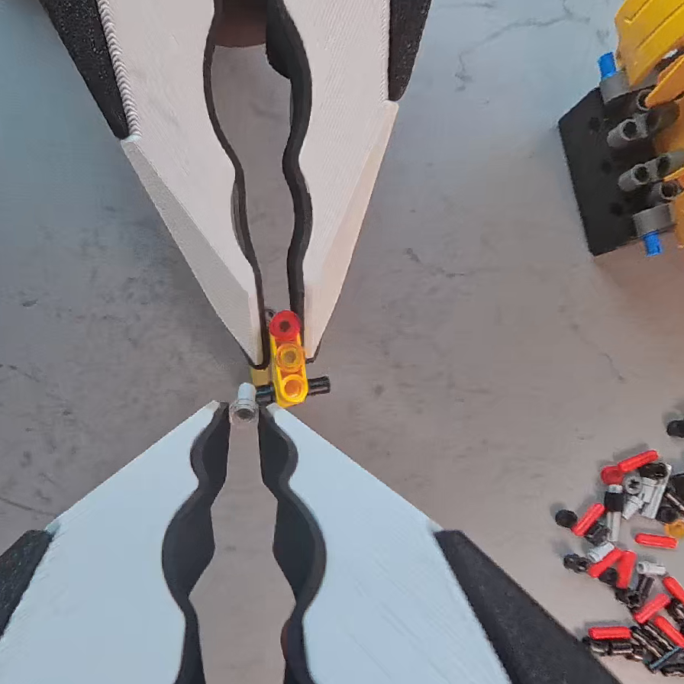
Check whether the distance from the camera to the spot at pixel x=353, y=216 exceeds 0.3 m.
Nope.

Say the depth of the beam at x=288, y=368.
0.162 m or so.

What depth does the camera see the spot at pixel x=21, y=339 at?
That's 0.232 m.

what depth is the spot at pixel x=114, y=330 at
About 0.240 m from the camera.

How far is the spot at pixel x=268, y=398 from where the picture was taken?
Roughly 0.172 m.

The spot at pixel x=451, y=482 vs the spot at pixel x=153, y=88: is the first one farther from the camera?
Yep.

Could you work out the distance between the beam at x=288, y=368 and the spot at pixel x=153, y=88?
Somewhere around 0.070 m.

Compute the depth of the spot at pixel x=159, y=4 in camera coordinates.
Its depth is about 0.143 m.

